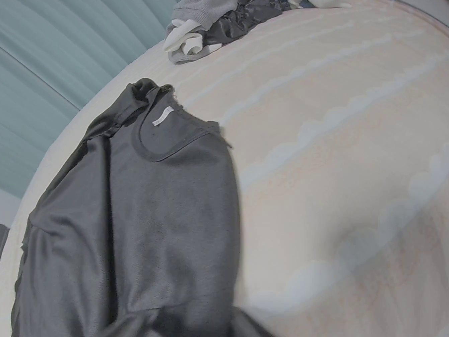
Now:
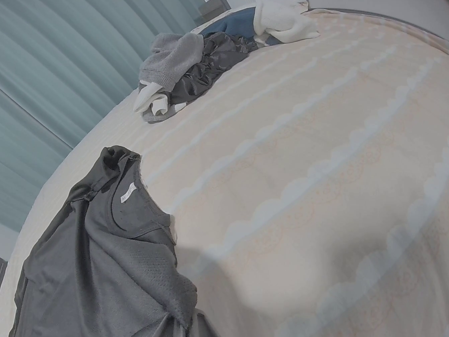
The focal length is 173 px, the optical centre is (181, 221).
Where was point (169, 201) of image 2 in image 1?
[219, 114]
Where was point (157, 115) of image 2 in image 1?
[189, 55]
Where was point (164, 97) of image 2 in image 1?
[199, 36]
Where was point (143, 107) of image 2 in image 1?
[175, 46]
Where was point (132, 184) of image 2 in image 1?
[167, 108]
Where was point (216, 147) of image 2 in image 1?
[268, 71]
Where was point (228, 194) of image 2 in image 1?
[292, 102]
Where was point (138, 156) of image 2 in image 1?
[171, 87]
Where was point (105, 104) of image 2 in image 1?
[118, 65]
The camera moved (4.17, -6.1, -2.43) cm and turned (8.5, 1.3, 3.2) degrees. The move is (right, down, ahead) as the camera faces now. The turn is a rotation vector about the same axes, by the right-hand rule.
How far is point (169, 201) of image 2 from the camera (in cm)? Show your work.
In image 1: (219, 114)
Lens distortion: too large to triangulate
Estimated depth ≈ 19.0 cm
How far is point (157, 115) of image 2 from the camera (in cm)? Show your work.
In image 1: (189, 55)
Lens distortion: too large to triangulate
Estimated depth ≈ 32.3 cm
